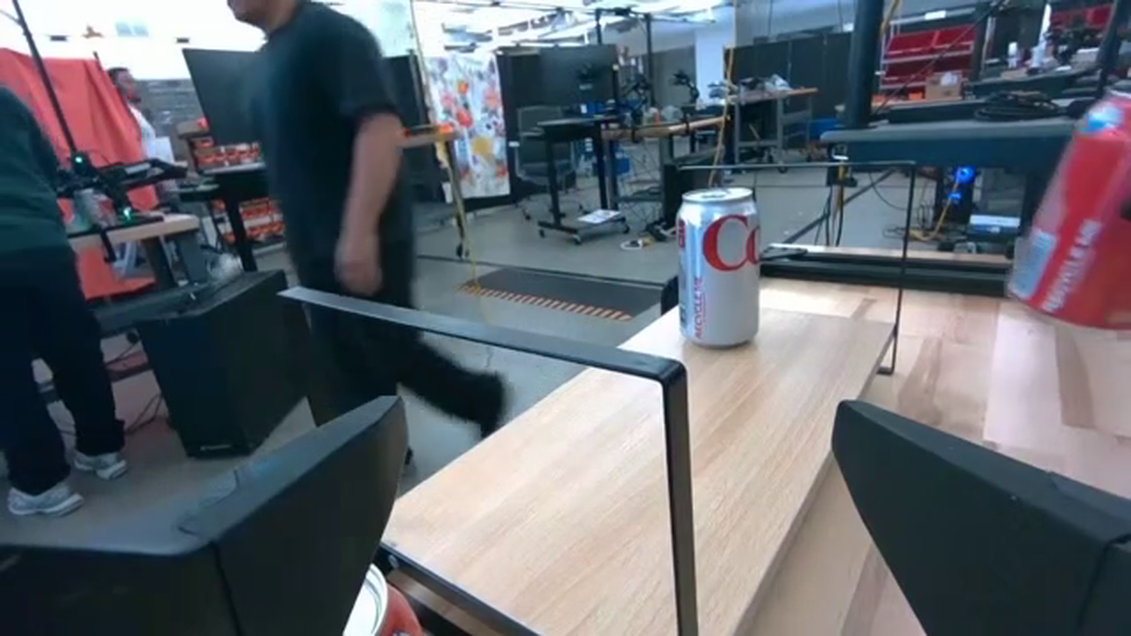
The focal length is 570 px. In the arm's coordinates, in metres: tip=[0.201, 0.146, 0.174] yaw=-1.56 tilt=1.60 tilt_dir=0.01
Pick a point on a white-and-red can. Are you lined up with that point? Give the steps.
White-and-red can: pixel (1078, 209)
Where the gripper would land if lowered straight down: below the image
Offset right in the image ~ 0.250 m
Offset up in the image ~ 0.197 m
Image right, in the arm's axes = (cos(yaw), sin(yaw)) = (cos(-1.56), sin(-1.56)) = (0.011, -1.000)
Image up, in the arm's axes = (-sin(yaw), cos(yaw)) = (1.000, 0.011)
Move = offset right * image right + offset up * image up = 0.250 * (0.011, -1.000) + 0.197 * (1.000, 0.011) = (0.200, -0.248) m
Target = tip + move = (0.201, 0.146) + (0.200, -0.248) = (0.401, -0.102) m
Length of the move = sqrt(0.200**2 + (-0.248)**2) = 0.319 m
Lined up (within 0.02 m)? 0.319 >= 0.02, so no
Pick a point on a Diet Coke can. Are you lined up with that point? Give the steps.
Diet Coke can: pixel (716, 227)
Where the gripper would land if lowered straight down: below the image
Offset right in the image ~ 0.098 m
Offset up in the image ~ 0.341 m
Image right, in the arm's axes = (cos(yaw), sin(yaw)) = (cos(-1.56), sin(-1.56)) = (0.011, -1.000)
Image up, in the arm's axes = (-sin(yaw), cos(yaw)) = (1.000, 0.011)
Move = offset right * image right + offset up * image up = 0.098 * (0.011, -1.000) + 0.341 * (1.000, 0.011) = (0.342, -0.094) m
Target = tip + move = (0.201, 0.146) + (0.342, -0.094) = (0.543, 0.052) m
Length of the move = sqrt(0.342**2 + (-0.094)**2) = 0.355 m
Lined up (within 0.02 m)? 0.355 >= 0.02, so no
